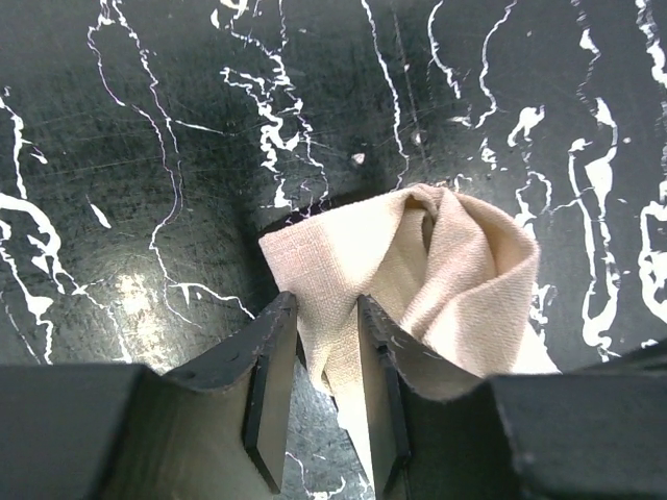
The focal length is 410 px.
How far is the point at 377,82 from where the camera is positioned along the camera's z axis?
6.60 inches

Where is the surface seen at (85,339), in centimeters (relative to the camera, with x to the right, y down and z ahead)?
(-9.5, 3.2, 15.3)

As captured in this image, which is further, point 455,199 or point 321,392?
point 321,392

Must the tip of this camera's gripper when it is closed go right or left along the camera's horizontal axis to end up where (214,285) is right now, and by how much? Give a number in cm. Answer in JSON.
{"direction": "left", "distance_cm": 4.6}

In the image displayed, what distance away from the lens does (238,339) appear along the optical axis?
99 mm

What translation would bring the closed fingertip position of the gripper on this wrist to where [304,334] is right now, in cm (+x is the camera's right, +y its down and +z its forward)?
(-0.9, 1.1, 0.3)

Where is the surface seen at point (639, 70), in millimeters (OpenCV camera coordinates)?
(148, -89, 195)

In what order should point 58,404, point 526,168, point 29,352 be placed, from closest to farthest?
1. point 58,404
2. point 29,352
3. point 526,168

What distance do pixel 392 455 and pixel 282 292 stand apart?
7.7 cm

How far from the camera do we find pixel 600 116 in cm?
19.3

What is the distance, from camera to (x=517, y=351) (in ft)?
0.416

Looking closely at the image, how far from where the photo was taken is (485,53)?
0.580ft

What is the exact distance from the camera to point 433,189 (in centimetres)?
15.6

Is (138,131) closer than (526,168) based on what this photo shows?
Yes

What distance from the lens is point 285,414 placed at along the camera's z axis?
0.425 feet

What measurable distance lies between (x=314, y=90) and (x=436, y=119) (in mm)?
54

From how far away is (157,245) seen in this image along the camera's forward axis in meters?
0.155

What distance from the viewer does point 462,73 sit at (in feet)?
0.575

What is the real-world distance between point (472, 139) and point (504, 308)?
88 millimetres

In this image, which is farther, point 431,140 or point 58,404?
point 431,140

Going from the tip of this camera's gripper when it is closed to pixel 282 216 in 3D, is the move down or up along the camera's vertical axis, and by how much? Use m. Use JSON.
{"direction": "up", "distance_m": 0.035}

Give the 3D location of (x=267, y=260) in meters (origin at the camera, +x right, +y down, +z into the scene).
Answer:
(-0.025, 0.003, 0.152)

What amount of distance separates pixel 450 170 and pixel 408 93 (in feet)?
0.124

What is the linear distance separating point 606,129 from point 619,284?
0.078 meters

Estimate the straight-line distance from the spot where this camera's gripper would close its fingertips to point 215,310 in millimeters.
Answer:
48

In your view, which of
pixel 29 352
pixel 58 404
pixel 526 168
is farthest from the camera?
pixel 526 168
